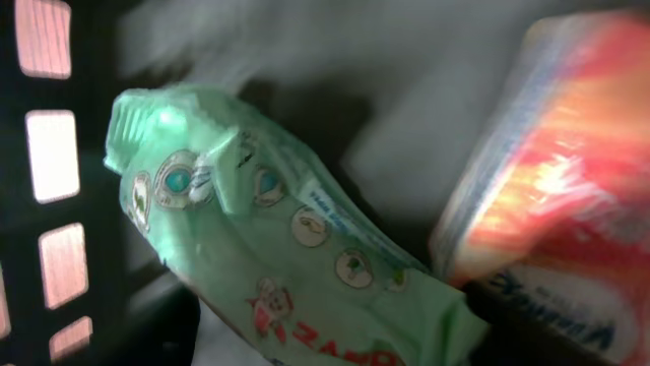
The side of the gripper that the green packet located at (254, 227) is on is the left.
